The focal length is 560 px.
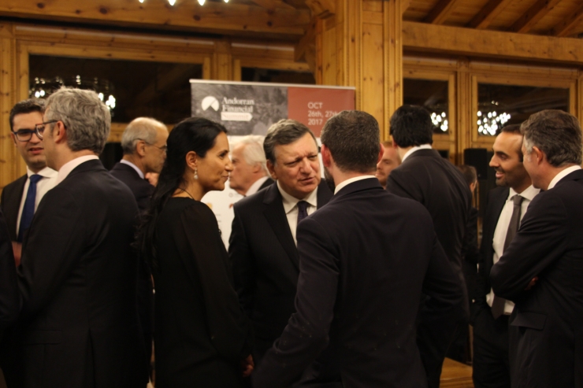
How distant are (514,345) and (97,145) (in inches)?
80.8

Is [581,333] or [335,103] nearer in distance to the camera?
[581,333]

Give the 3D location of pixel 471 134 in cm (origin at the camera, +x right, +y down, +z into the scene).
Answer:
(280, -92, 877)

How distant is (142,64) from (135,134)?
3.88 meters

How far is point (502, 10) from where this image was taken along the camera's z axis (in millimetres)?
7934

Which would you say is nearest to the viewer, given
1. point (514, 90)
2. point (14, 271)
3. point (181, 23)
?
point (14, 271)

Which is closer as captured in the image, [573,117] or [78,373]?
[78,373]

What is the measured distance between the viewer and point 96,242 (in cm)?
205

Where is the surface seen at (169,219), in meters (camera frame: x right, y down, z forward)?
(-0.44, 0.09, 2.03)

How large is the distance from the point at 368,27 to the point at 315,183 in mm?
3840

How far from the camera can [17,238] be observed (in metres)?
2.95

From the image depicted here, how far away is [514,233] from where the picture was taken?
3.14 meters

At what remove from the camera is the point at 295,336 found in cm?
170

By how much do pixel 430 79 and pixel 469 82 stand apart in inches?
25.5

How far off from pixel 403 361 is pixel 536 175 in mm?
1264

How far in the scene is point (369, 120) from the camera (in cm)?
189

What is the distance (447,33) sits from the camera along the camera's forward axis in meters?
8.04

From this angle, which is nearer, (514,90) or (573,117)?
(573,117)

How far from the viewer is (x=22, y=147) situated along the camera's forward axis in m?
3.06

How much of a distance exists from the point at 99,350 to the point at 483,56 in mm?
8098

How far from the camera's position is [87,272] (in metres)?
2.03

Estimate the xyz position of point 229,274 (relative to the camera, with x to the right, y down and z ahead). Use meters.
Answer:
(-0.23, 0.30, 2.07)

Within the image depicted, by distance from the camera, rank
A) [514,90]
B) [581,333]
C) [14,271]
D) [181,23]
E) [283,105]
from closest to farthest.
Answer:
1. [14,271]
2. [581,333]
3. [283,105]
4. [181,23]
5. [514,90]
